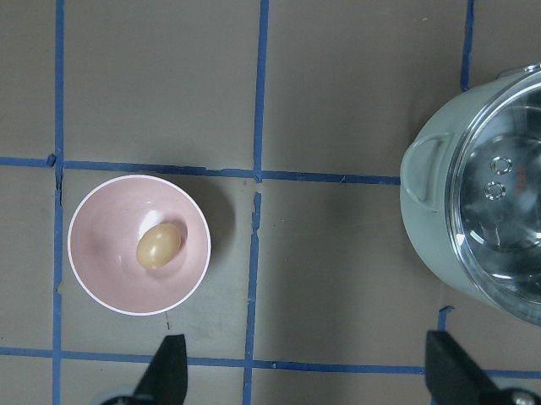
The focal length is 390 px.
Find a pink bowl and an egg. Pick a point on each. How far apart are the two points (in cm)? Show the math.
Pink bowl: pixel (94, 279), depth ≈ 42.9 cm
Egg: pixel (159, 245), depth ≈ 44.2 cm
Offset in the image plane ≈ 7.7 cm
Depth offset = 44.2 - 42.9 = 1.3 cm
Distance = √(offset in the image plane² + depth offset²) = √(7.7² + 1.3²) = 7.8 cm
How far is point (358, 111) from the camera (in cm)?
46.9
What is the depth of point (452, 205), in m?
0.346
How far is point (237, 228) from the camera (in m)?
0.479
